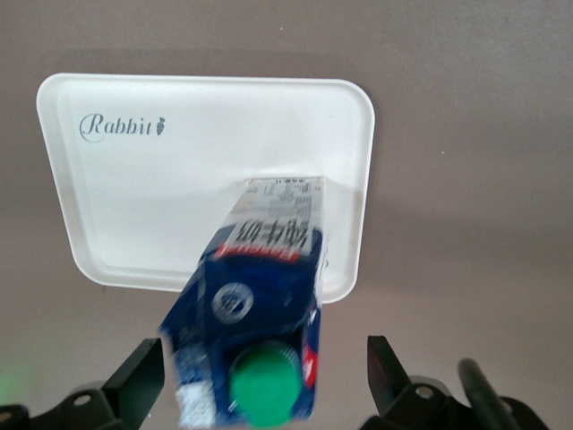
The milk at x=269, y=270 lies roughly 0.03 metres from the fingertips.
